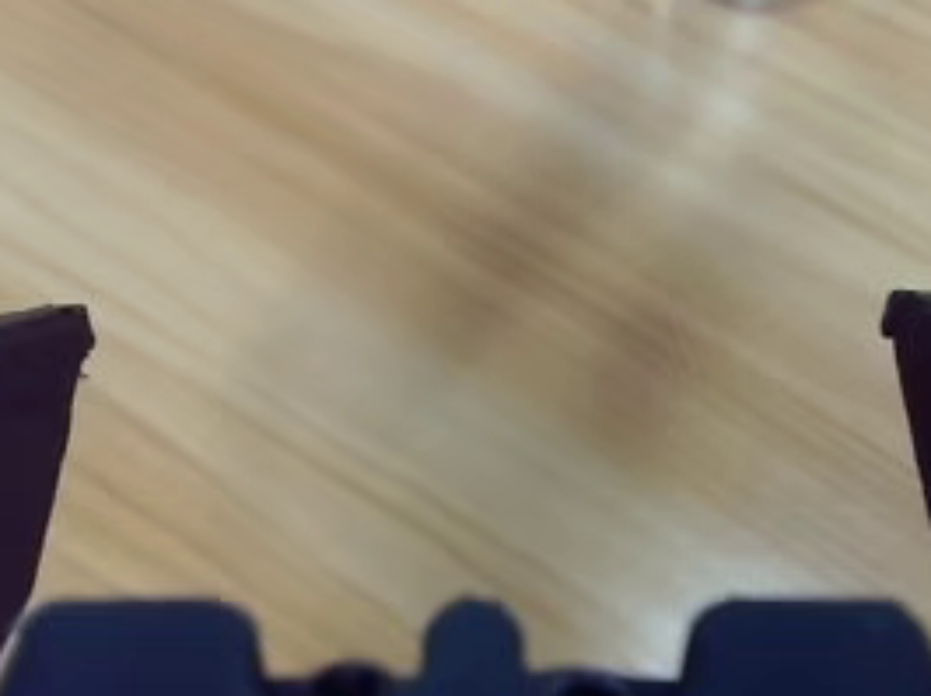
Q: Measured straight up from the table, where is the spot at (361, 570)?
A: 0.000 m
